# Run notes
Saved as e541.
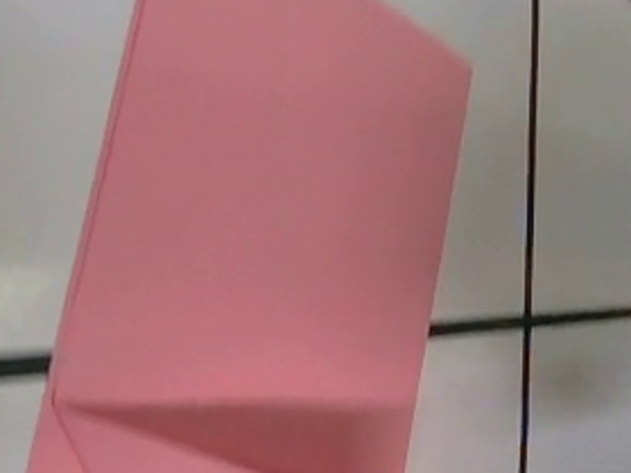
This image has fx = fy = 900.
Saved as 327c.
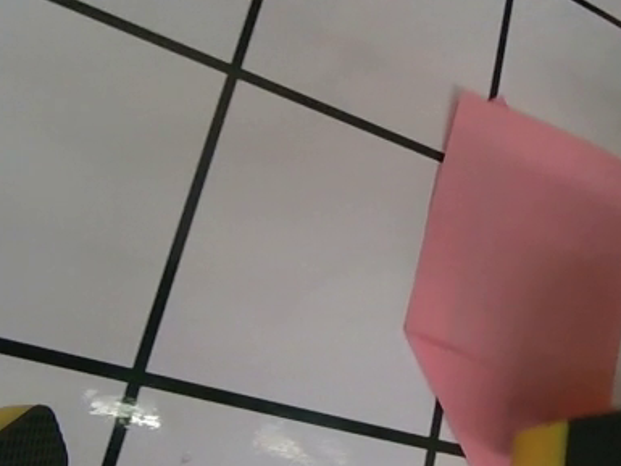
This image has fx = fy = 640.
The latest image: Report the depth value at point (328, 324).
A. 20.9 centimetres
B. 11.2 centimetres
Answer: A
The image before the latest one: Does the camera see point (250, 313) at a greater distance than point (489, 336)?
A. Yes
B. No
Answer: B
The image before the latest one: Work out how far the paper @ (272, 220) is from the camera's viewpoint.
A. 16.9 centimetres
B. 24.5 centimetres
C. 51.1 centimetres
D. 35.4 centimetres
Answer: A
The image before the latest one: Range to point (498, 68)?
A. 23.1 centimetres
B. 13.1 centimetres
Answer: A
